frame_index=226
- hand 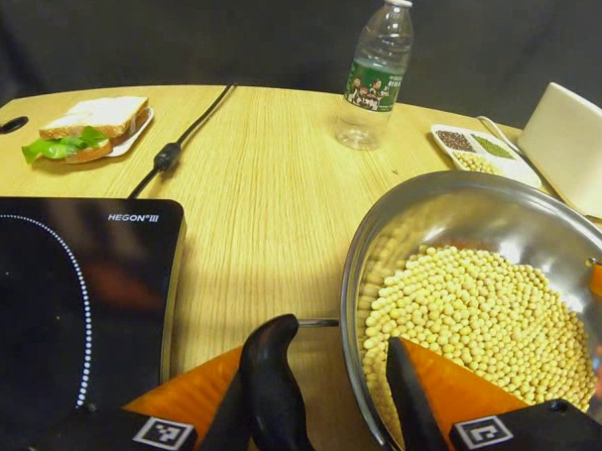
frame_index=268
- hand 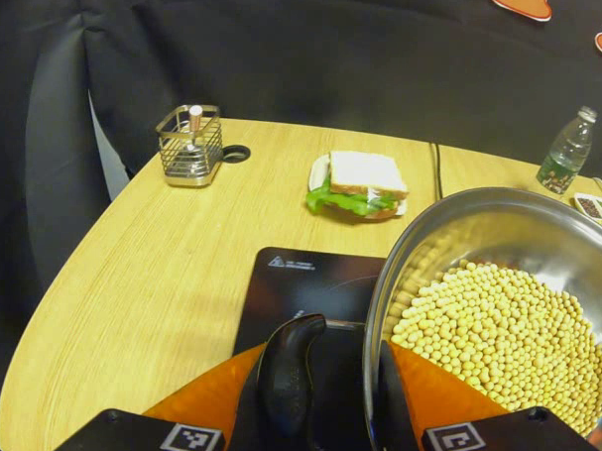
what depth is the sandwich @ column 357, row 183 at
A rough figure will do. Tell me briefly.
Looks like 42 centimeters.

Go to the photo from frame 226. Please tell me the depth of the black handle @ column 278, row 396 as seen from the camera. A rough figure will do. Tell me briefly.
Maybe 10 centimeters.

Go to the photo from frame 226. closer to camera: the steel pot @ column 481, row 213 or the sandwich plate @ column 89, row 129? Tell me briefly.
The steel pot is in front.

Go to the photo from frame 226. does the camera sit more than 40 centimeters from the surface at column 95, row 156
nope

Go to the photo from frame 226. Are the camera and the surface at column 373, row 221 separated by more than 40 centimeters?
nope

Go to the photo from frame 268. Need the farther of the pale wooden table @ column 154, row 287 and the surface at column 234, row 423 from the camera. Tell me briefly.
The pale wooden table @ column 154, row 287 is the farther one.

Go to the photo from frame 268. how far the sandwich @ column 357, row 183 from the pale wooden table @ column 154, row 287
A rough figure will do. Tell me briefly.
About 29 centimeters.

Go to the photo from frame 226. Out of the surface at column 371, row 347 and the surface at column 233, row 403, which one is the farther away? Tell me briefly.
The more distant is the surface at column 371, row 347.

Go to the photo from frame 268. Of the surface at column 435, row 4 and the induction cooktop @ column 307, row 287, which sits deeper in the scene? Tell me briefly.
The more distant is the surface at column 435, row 4.

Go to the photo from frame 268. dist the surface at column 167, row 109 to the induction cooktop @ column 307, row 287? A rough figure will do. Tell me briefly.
Close to 68 centimeters.

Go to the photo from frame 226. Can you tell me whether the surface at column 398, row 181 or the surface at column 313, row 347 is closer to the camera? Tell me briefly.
That would be the surface at column 313, row 347.

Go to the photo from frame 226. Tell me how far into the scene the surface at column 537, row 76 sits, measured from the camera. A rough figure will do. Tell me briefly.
That's 48 centimeters.

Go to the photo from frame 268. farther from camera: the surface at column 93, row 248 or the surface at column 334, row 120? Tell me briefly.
My answer is the surface at column 334, row 120.

